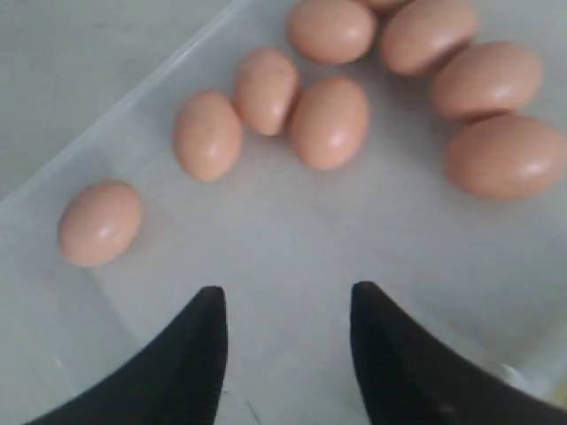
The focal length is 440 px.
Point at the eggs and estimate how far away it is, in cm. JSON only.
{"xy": [328, 122], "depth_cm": 24.1}
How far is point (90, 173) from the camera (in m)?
0.319
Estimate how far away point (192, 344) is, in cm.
8.6
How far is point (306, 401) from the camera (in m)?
0.246
